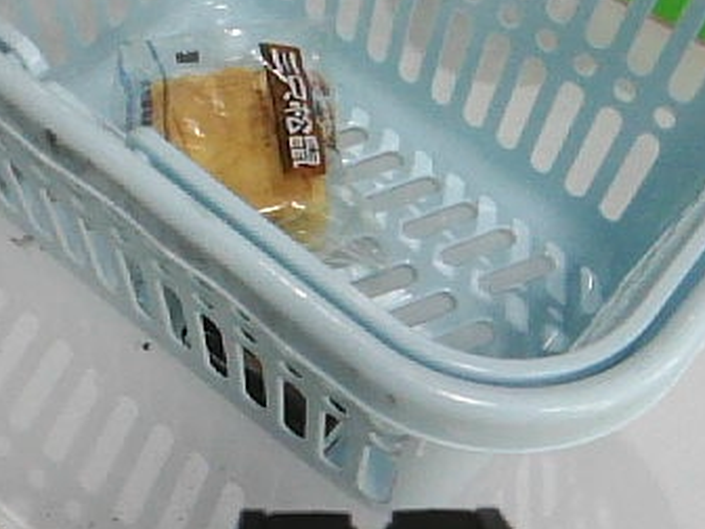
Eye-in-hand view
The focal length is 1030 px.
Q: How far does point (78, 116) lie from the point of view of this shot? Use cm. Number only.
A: 26.5
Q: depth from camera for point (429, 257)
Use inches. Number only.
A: 18.3
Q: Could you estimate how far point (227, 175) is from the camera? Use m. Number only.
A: 0.425
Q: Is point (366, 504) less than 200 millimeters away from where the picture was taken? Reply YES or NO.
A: NO.
